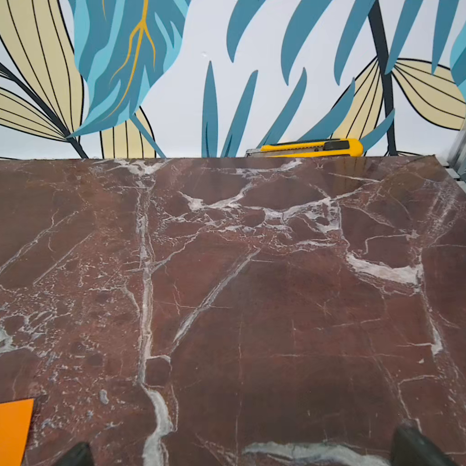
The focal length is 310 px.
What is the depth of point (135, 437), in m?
0.184
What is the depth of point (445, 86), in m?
0.379
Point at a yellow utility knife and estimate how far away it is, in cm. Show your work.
Location: (335, 146)
Edge pixels: (252, 148), (362, 147)
Size in pixels = √((362 − 252)² + (148 − 147)²) = 110 px
Actual size ≈ 15.1 cm
Depth = focal length × actual size / size in pixels = 310 × 15.1 / 110 = 42.6 cm
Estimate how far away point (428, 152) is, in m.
0.436
